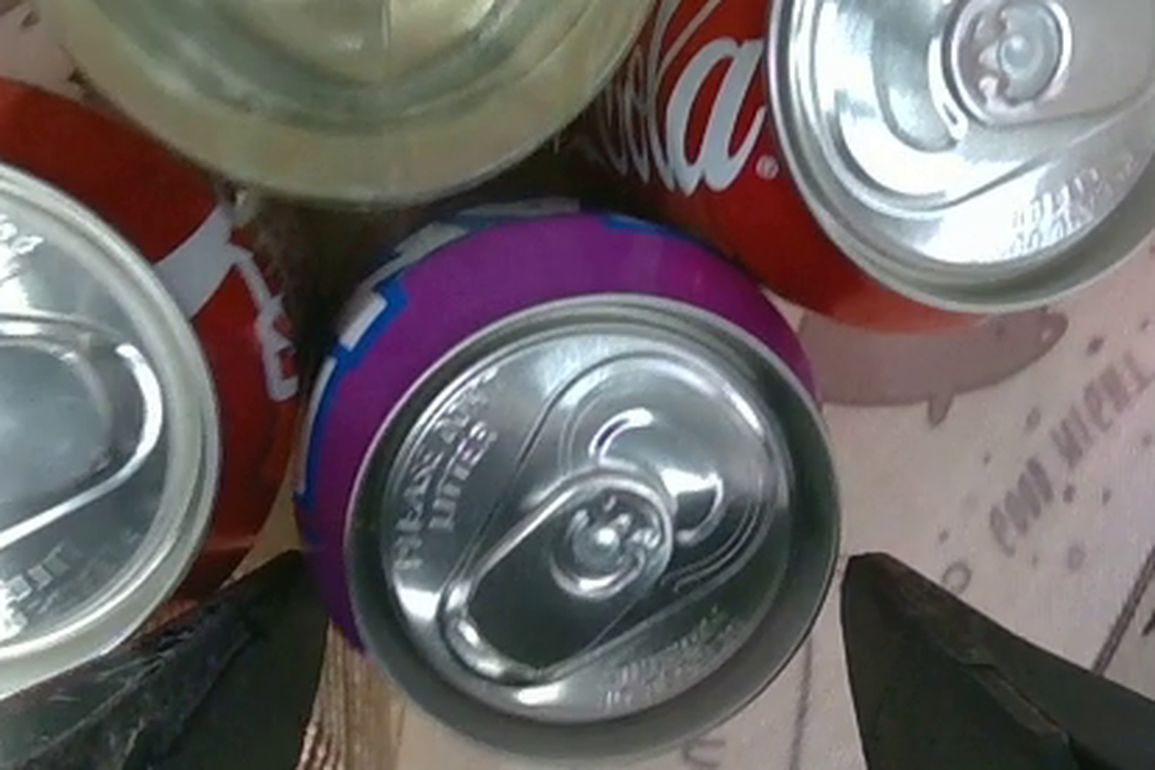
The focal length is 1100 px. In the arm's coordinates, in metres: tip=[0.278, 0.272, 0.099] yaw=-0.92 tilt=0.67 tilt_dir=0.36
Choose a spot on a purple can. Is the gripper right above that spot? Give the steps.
Purple can: at (587, 503)
Going straight down, the gripper lands at: (583, 559)
Offset right in the image ≈ -0.006 m
Offset up in the image ≈ 0.017 m
Image right, in the arm's axes = (cos(yaw), sin(yaw)) = (cos(-0.92), sin(-0.92)) = (0.606, -0.796)
Image up, in the arm's axes = (-sin(yaw), cos(yaw)) = (0.796, 0.606)
Move = offset right × image right + offset up × image up = -0.006 × (0.606, -0.796) + 0.017 × (0.796, 0.606) = (0.010, 0.015) m
New position = tip + move = (0.278, 0.272) + (0.010, 0.015) = (0.288, 0.287) m
Distance to move = √(0.010² + 0.015²) = 0.018 m
Lined up (within 0.02 m)? 0.018 < 0.02, so yes
